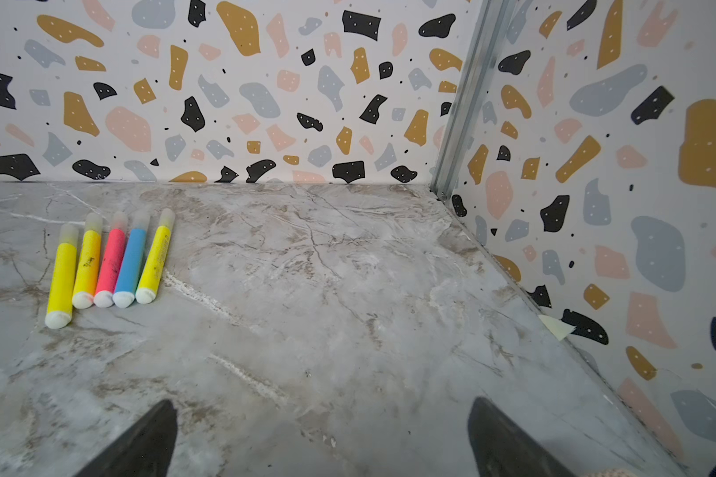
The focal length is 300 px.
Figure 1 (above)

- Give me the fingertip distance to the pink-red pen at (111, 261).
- Roughly 26.9 centimetres
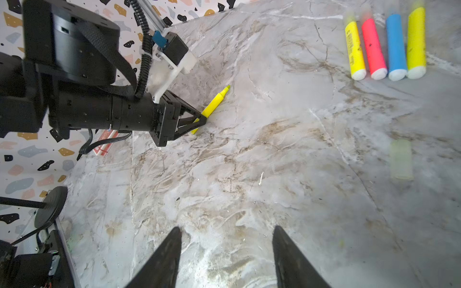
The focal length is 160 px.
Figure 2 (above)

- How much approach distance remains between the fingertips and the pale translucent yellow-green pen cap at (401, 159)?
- Roughly 7.8 centimetres
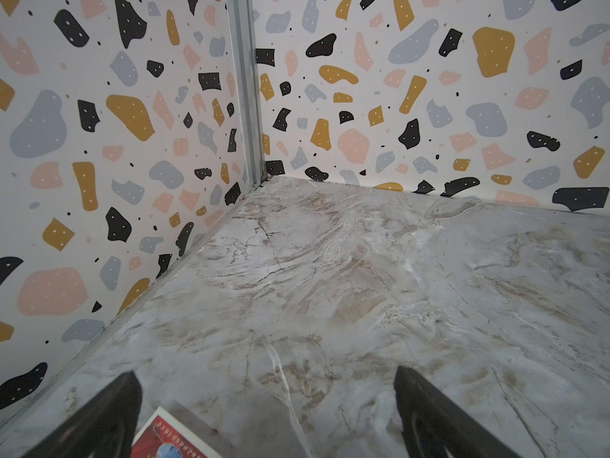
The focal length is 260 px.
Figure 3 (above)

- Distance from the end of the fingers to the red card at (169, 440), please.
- Roughly 12.1 centimetres
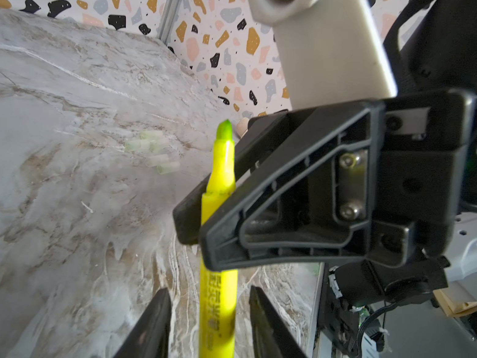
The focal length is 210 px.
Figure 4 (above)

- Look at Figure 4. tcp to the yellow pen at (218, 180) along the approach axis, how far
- Roughly 1.6 centimetres
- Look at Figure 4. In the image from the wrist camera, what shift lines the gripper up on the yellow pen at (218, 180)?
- Right: 0.3 centimetres and up: 5.0 centimetres
